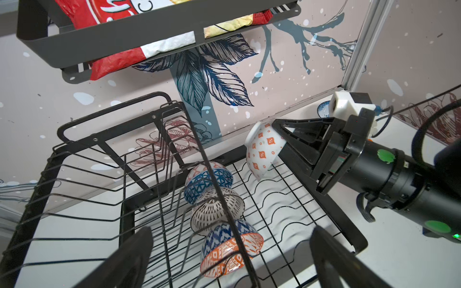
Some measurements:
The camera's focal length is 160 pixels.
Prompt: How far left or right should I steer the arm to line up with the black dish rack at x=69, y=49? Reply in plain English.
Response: 7.4 inches left to line up with the black dish rack at x=69, y=49.

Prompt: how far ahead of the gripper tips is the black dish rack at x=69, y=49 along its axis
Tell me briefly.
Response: About 6.0 inches, forward only.

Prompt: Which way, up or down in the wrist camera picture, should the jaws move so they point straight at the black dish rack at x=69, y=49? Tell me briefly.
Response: Up, in its own frame.

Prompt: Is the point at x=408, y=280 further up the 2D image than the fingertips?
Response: No.

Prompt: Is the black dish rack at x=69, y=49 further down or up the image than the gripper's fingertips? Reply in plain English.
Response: The black dish rack at x=69, y=49 is further up in the image.

